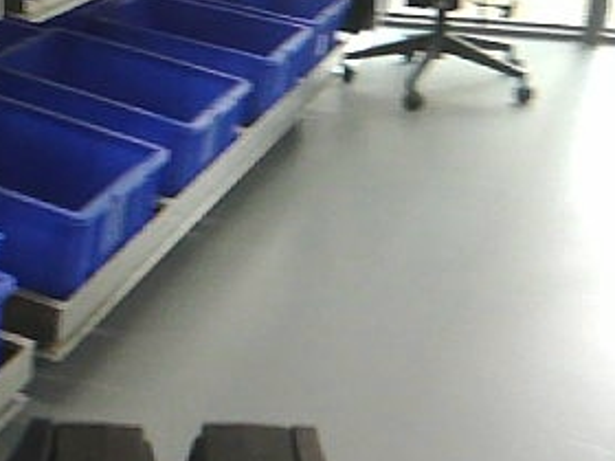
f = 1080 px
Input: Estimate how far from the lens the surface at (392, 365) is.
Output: Its depth is about 79.4 in.
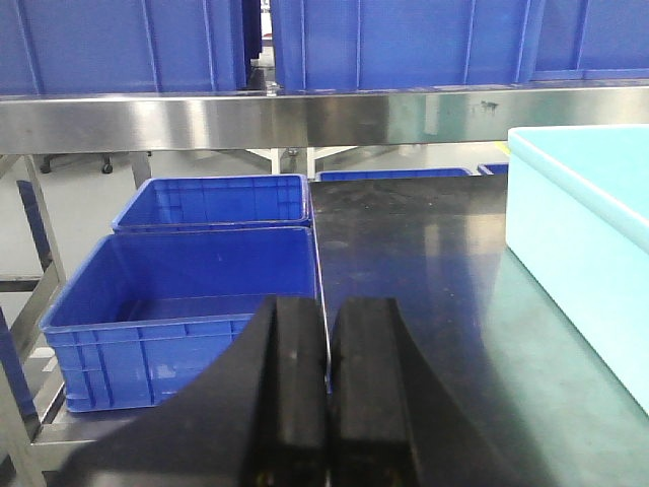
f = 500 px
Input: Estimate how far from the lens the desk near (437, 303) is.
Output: Its depth is about 14.5 in.
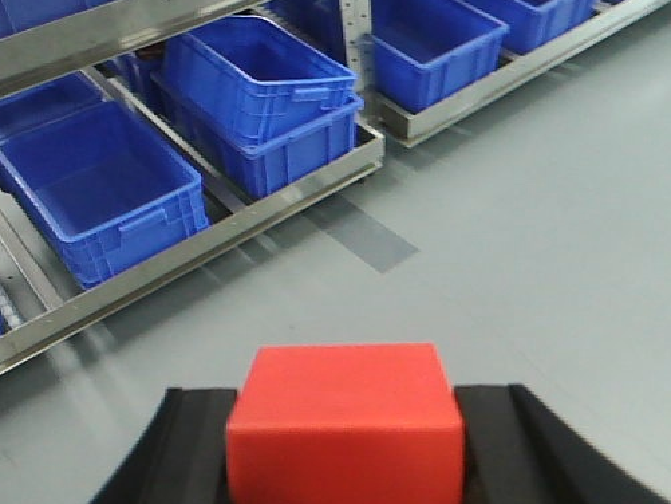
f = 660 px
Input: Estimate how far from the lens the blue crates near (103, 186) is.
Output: Its depth is about 66.5 in.
